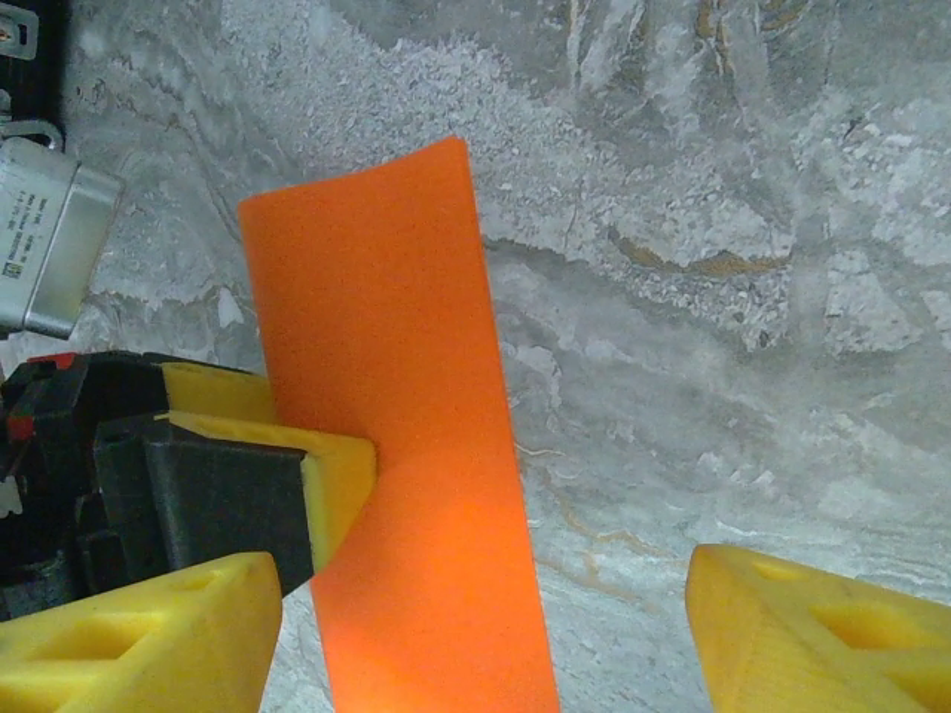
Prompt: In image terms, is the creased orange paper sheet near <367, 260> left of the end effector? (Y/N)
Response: Y

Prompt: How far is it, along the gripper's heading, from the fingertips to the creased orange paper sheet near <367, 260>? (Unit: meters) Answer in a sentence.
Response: Looking down the gripper's axis, the fingertips are behind the creased orange paper sheet near <367, 260> by 0.114 m.

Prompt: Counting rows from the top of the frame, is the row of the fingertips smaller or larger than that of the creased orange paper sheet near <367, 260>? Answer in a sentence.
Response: The row number is larger for the fingertips.

